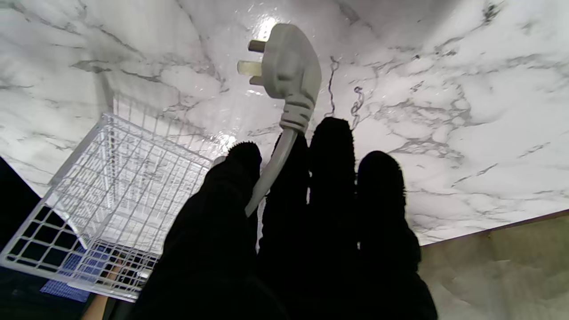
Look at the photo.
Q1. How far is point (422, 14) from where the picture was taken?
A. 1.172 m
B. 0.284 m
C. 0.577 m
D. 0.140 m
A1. D. 0.140 m

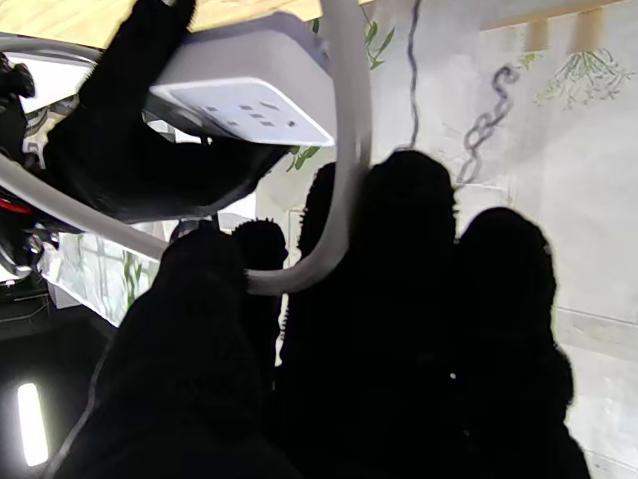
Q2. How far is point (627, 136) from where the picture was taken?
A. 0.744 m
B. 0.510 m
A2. B. 0.510 m

